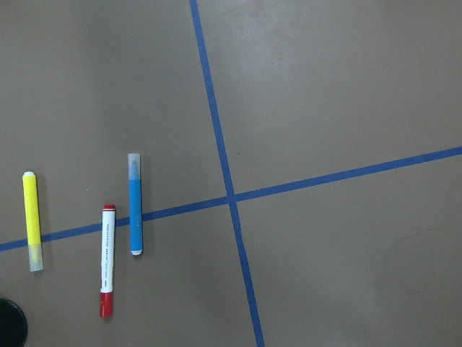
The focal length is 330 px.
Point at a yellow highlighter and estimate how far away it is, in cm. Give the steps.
Position in the image: (29, 180)
Opposite edges: (28, 171), (36, 270)
Size in the image = √((36 − 28)² + (270 − 171)²) = 99 px
Physical size ≈ 13.4 cm
Distance from the camera = focal length × physical size ÷ size in the image = 330 × 13.4 ÷ 99 = 44.7 cm
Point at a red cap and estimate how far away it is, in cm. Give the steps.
Position in the image: (106, 300)
Opposite edges: (105, 317), (107, 293)
Size in the image = √((107 − 105)² + (317 − 293)²) = 24 px
Physical size ≈ 3.0 cm
Distance from the camera = focal length × physical size ÷ size in the image = 330 × 3.0 ÷ 24 = 41.2 cm
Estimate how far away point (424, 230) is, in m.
0.417
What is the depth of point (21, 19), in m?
0.478
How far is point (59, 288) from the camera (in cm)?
44.5
